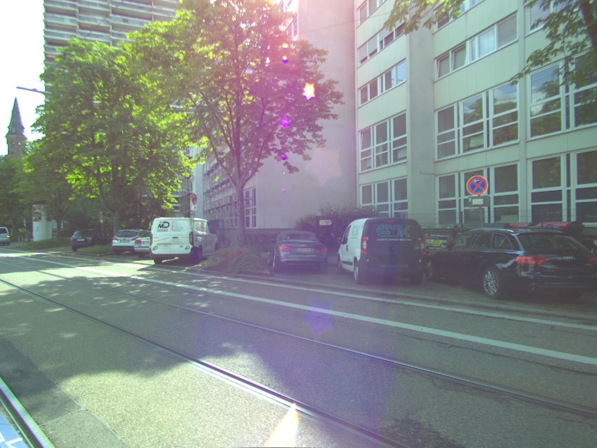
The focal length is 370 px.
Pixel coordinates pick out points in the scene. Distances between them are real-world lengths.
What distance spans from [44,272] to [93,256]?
8.25 metres

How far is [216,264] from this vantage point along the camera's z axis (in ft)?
43.5

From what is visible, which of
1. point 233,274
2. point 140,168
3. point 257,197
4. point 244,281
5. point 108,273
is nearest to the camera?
point 244,281

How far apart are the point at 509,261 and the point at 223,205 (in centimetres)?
3049

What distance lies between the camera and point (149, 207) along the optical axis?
32.2 metres

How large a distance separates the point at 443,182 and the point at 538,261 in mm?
15942

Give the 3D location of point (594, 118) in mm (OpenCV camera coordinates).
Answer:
(12687, -4385, 16636)

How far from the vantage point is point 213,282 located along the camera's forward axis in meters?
10.4

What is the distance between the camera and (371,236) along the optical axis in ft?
30.4

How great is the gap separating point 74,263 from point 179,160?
13007 millimetres

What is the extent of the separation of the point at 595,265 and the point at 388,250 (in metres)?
3.84

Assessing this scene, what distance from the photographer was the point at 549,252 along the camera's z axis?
6.96 metres

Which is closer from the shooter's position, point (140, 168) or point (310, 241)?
point (310, 241)

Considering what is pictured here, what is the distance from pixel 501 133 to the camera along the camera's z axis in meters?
19.2

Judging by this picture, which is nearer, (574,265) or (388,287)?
(574,265)

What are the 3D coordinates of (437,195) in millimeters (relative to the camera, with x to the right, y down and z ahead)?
(8049, -1598, 22052)

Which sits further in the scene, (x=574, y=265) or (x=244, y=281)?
(x=244, y=281)

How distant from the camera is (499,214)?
1913cm

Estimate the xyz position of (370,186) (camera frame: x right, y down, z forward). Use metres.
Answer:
(5.08, -2.60, 26.80)

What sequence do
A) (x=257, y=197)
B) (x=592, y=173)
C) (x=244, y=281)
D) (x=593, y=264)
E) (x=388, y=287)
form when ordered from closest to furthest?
1. (x=593, y=264)
2. (x=388, y=287)
3. (x=244, y=281)
4. (x=592, y=173)
5. (x=257, y=197)

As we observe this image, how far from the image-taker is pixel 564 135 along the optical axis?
1554 cm

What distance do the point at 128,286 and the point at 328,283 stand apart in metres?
5.28

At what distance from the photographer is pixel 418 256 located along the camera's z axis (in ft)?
30.2
